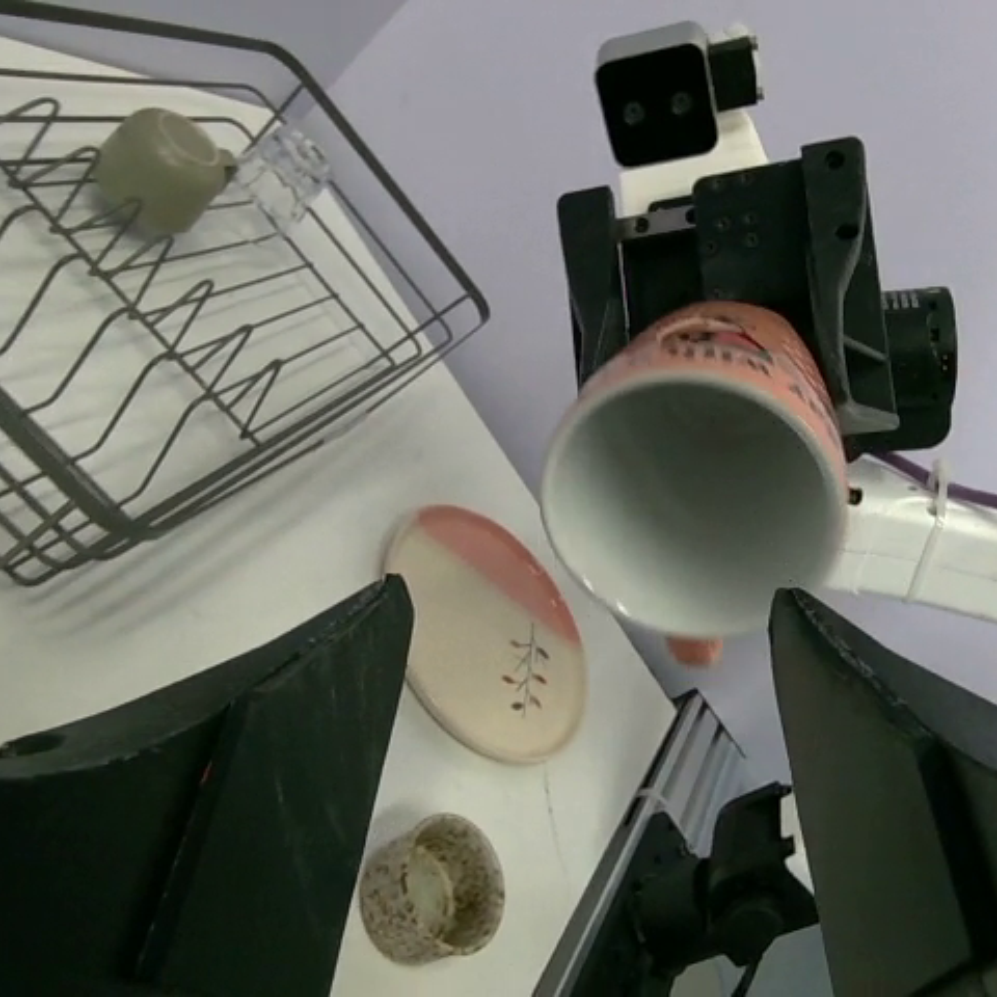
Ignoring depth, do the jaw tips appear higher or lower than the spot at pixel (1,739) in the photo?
higher
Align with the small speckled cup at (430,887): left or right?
left
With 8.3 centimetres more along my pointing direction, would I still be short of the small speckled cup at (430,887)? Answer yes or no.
no
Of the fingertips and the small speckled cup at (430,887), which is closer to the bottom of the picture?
the small speckled cup at (430,887)
